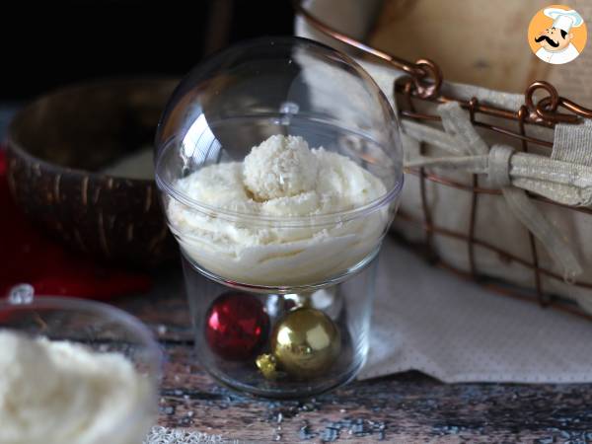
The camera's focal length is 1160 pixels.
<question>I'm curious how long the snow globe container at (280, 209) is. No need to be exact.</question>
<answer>5 inches</answer>
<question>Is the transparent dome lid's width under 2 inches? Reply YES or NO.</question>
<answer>NO</answer>
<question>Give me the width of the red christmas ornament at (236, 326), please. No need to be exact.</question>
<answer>1 inch</answer>
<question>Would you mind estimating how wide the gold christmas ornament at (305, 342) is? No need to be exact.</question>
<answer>1 inch</answer>
